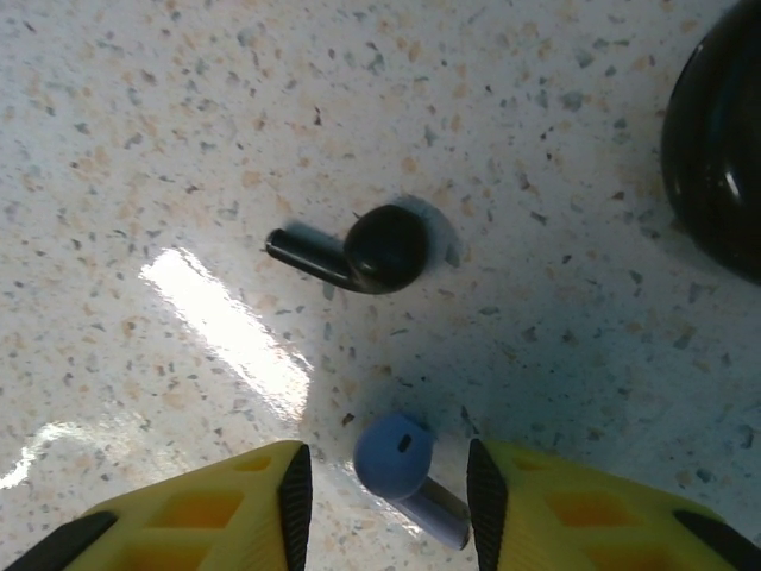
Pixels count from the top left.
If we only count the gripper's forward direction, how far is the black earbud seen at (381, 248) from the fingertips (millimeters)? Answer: 10 mm
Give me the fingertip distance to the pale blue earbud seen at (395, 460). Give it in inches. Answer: 0.1 in
